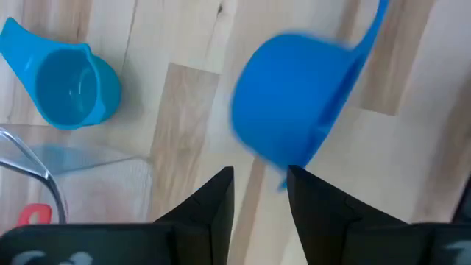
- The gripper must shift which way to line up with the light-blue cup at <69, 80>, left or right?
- Left.
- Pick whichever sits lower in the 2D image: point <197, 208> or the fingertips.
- Point <197, 208>.
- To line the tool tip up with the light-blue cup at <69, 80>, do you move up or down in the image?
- Up.
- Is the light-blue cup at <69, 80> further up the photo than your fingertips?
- Yes.
